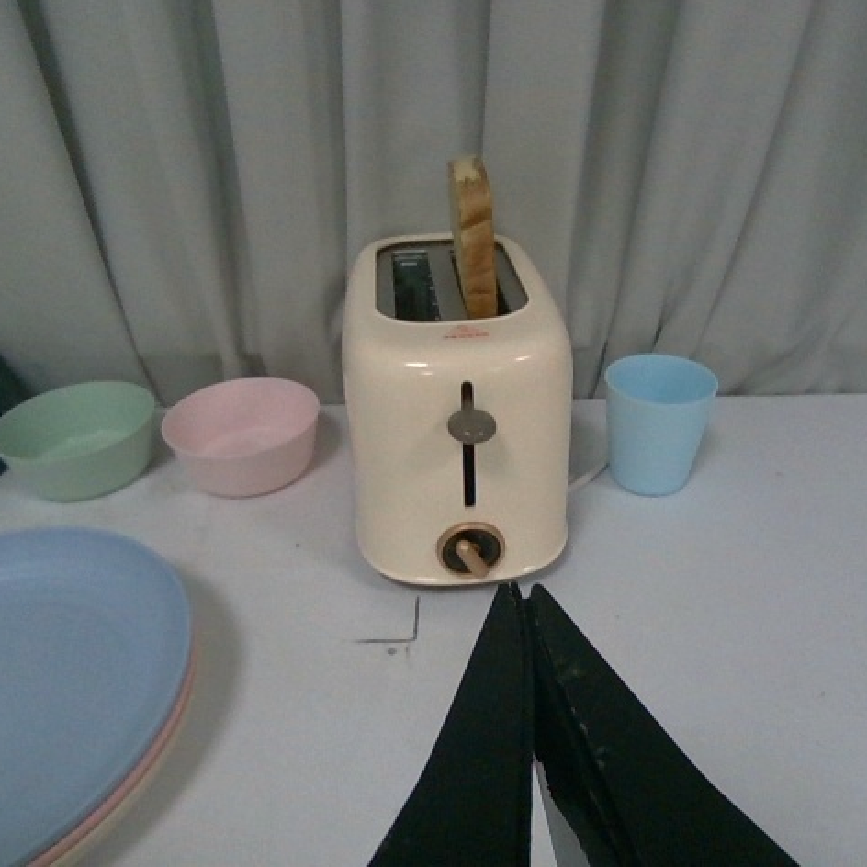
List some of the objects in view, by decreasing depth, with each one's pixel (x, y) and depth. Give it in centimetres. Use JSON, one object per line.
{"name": "pink bowl", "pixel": [236, 438], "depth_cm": 61.1}
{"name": "blue cup", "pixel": [658, 410], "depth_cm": 49.1}
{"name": "bread slice", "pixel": [471, 195], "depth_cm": 41.3}
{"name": "cream toaster", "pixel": [460, 425], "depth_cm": 36.4}
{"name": "pink plate", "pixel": [136, 776], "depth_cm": 31.3}

